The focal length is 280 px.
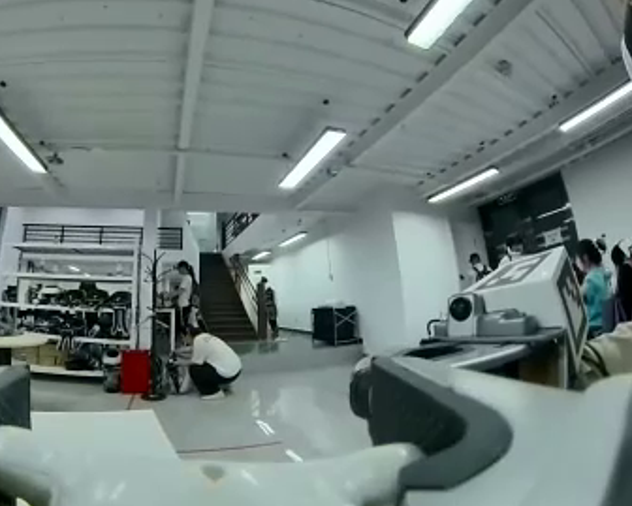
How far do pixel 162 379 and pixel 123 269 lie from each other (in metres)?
1.658

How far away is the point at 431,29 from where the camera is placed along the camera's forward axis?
59.74 inches

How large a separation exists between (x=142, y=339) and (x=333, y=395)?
246.8 centimetres

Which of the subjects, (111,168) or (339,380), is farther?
(339,380)

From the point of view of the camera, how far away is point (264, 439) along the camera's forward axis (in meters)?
2.078

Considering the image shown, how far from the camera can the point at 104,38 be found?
1231 millimetres

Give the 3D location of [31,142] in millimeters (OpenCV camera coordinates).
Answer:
(-2958, -1218, 1868)

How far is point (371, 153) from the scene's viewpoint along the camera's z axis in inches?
143.72

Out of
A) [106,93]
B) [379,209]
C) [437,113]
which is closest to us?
[106,93]

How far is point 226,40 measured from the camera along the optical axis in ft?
5.332

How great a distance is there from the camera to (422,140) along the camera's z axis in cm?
362.3

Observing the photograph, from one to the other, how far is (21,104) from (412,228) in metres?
5.485

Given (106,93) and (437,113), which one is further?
(437,113)

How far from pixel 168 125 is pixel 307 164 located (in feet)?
4.919

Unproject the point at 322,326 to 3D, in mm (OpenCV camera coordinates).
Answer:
(154, 1360, 5389)

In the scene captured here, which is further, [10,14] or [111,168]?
[111,168]

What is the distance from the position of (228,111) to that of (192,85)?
0.606 meters

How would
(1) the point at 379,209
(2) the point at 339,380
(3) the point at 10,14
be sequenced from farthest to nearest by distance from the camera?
(1) the point at 379,209 → (2) the point at 339,380 → (3) the point at 10,14

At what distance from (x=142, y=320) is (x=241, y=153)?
8.192ft

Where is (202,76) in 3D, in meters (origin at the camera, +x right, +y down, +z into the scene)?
(-0.821, -1.431, 1.887)

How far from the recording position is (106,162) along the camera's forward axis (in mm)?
2715

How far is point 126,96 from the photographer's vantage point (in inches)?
72.16

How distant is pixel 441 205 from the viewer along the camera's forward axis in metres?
5.396
